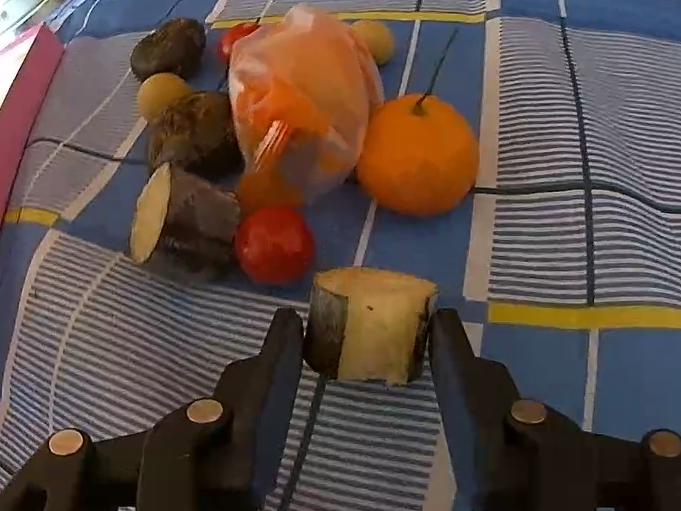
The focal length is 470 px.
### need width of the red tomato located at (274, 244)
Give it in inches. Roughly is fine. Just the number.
1

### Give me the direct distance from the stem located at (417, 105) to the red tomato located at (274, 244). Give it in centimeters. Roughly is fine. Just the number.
6

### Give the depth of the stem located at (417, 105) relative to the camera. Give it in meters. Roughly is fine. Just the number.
0.15

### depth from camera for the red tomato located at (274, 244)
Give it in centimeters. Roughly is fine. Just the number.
14

